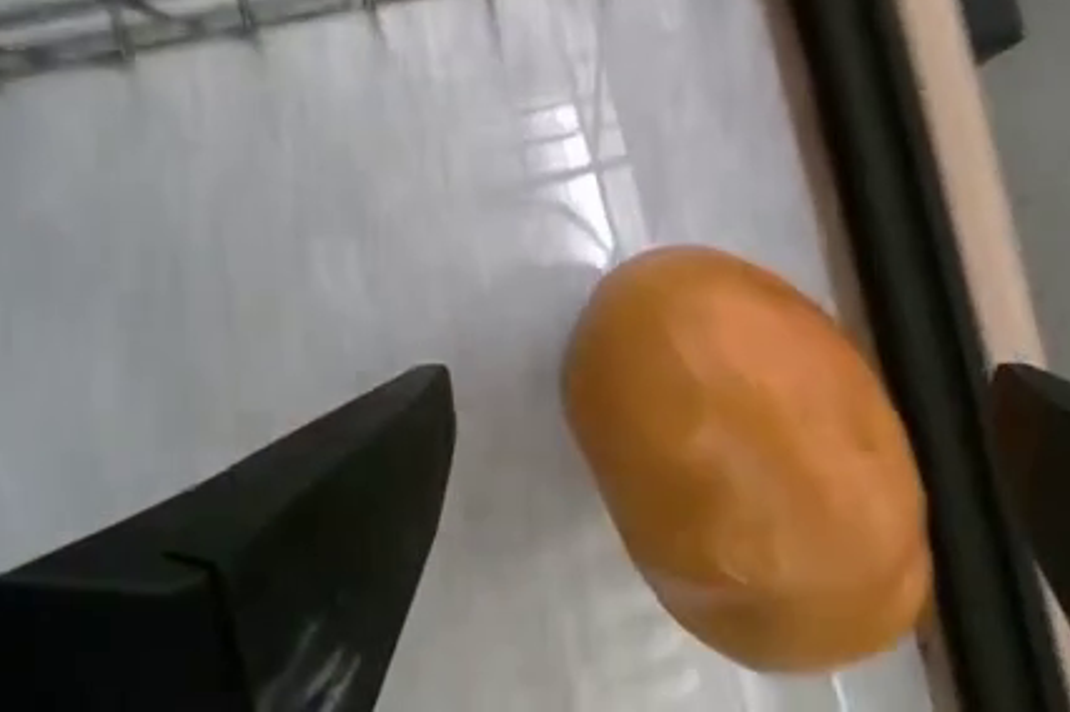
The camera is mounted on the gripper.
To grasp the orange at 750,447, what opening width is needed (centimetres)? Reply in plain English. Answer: In reality, the orange at 750,447 is 6.2 cm wide.
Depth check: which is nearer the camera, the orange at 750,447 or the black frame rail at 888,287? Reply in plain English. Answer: Between the orange at 750,447 and the black frame rail at 888,287, the lens is nearest to the orange.
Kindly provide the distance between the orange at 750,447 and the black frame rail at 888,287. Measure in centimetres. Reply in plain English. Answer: A straight line from the orange at 750,447 to the black frame rail at 888,287 would be 8.2 cm long.
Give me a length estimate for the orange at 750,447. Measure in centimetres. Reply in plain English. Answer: The maximum extent of the orange at 750,447 is roughly 9.5 cm.
